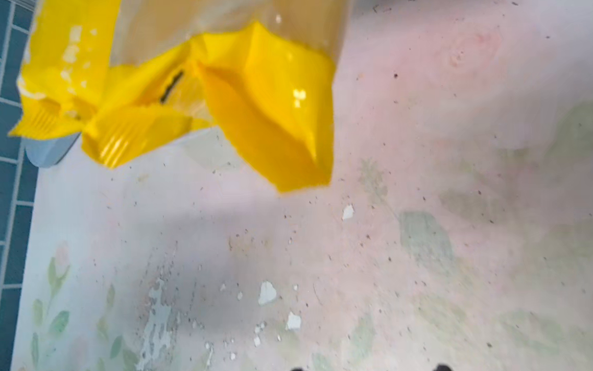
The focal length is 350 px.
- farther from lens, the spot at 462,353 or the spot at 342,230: spot at 342,230
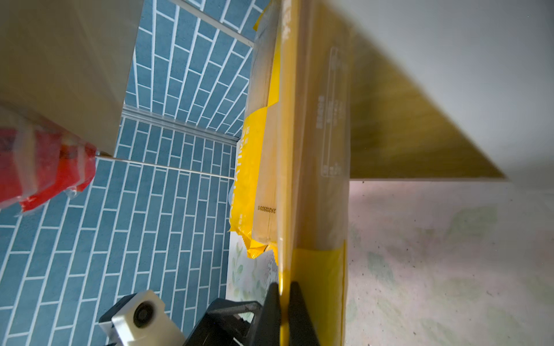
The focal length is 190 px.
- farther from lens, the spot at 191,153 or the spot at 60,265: spot at 191,153
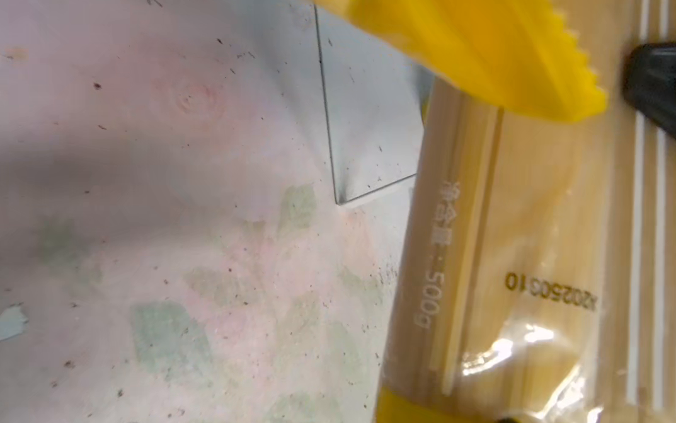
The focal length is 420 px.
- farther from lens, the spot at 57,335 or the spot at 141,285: spot at 141,285
